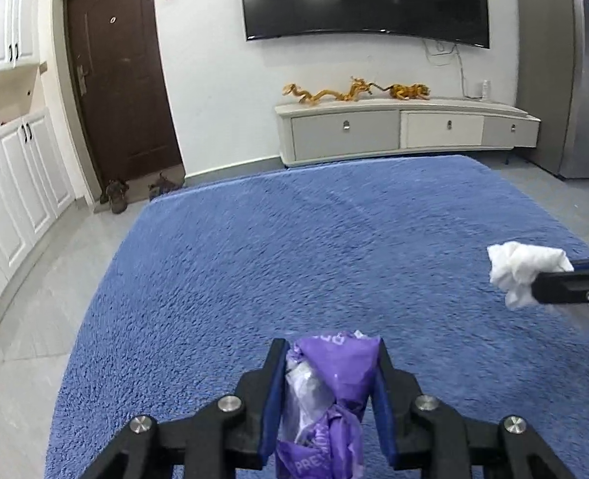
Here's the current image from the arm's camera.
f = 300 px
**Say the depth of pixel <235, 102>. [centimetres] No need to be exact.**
158

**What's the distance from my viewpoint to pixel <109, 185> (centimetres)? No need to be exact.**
182

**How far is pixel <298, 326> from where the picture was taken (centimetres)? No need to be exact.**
23

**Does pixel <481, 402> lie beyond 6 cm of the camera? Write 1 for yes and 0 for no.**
1

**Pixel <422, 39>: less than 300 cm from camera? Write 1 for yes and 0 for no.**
1

